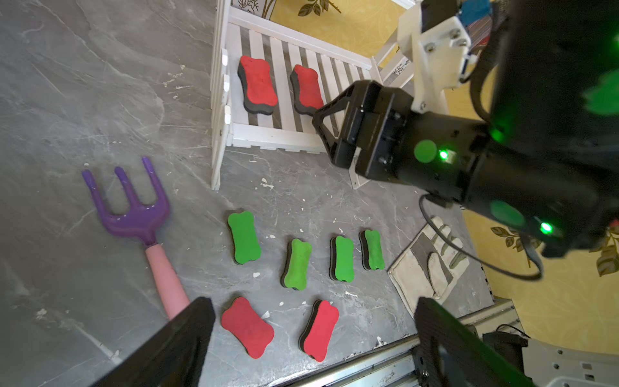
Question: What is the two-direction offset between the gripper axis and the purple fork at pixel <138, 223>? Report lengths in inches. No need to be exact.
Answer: The in-plane displacement from the gripper axis to the purple fork at pixel <138, 223> amounts to 9 inches to the left and 3 inches down.

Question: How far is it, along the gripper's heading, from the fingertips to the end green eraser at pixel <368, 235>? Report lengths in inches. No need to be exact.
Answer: Around 11 inches forward.

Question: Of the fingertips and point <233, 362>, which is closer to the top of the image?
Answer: The fingertips are closer to the top edge than point <233, 362>.

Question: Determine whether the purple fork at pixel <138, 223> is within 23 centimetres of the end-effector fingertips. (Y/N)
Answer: N

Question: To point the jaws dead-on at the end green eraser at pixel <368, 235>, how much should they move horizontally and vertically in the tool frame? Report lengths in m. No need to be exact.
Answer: Move 0.11 metres to the right and 0.18 metres down.

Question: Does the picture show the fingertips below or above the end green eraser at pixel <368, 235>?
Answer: In the picture, the fingertips are below the end green eraser at pixel <368, 235>.

